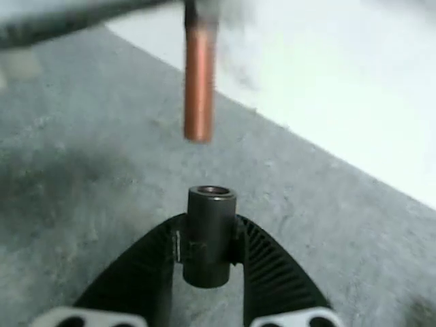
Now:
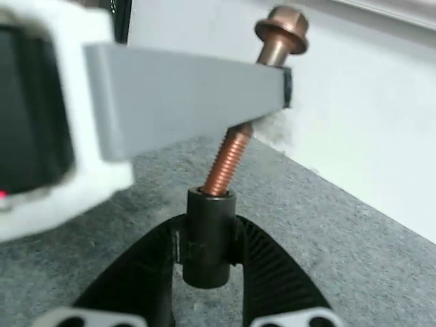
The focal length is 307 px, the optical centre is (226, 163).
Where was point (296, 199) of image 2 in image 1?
[266, 156]
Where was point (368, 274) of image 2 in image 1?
[336, 223]
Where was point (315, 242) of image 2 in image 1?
[286, 197]
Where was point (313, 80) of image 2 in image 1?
[282, 29]
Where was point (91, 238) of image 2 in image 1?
[50, 209]
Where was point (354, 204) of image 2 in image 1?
[324, 157]
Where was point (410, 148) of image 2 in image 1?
[378, 98]
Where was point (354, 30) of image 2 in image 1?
out of view
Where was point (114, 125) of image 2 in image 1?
moved
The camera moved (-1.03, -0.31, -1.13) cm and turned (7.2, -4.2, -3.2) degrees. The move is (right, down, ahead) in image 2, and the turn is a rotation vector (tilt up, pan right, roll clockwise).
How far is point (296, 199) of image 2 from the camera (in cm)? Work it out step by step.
Match in image 1: (266, 156)
Lens distortion: small
Without the rotation = (266, 156) rotated by (-7.2, 4.2, 3.2) degrees = (289, 198)
Disparity in x = 289 - 296 = -7 px, too small to triangulate
Depth ~ 40.7 cm
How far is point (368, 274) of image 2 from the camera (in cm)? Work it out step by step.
Match in image 1: (336, 223)
Lens distortion: small
Without the rotation = (336, 223) rotated by (-7.2, 4.2, 3.2) degrees = (362, 274)
Disparity in x = 362 - 368 = -6 px, too small to triangulate
Depth ~ 32.1 cm
